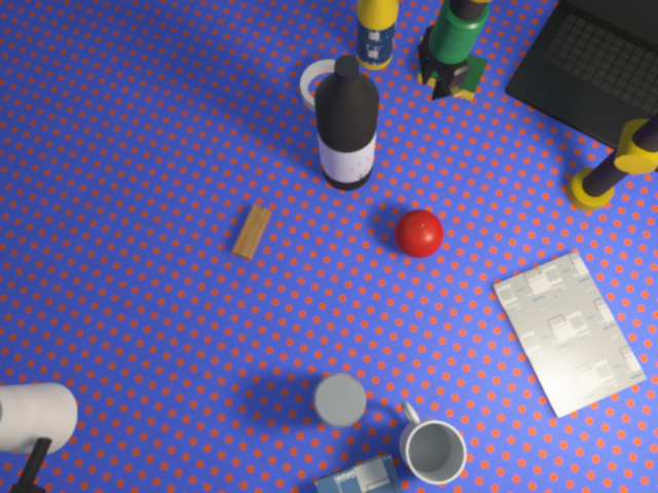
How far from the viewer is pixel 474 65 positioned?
989 millimetres

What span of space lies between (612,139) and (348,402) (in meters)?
0.639

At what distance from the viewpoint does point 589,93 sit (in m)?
0.989

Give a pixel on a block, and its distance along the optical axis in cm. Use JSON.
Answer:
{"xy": [252, 232], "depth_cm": 93.6}

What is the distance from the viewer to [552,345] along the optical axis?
0.878m

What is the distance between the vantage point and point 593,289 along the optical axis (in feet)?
2.951

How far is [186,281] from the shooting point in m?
0.936

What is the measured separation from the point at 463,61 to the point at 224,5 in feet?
1.845

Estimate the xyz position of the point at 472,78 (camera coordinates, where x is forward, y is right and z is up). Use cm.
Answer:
(98.2, 25.1, 29.4)

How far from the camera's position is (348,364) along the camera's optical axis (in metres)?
0.893

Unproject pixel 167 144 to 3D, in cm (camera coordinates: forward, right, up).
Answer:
(100.3, -28.9, 18.3)

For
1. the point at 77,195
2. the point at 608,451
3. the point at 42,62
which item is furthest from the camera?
the point at 42,62

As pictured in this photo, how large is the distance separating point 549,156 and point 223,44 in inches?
24.64

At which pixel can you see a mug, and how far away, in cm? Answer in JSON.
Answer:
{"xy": [432, 448], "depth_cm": 85.2}

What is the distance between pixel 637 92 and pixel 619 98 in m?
0.034

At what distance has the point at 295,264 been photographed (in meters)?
0.938

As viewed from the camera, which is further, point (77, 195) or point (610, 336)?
point (77, 195)

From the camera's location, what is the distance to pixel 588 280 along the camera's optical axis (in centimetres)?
90.3

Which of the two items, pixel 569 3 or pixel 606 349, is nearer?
pixel 606 349

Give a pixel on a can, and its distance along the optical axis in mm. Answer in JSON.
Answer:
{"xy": [339, 400], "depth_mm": 773}

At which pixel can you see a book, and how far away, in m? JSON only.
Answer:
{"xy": [568, 334], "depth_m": 0.882}
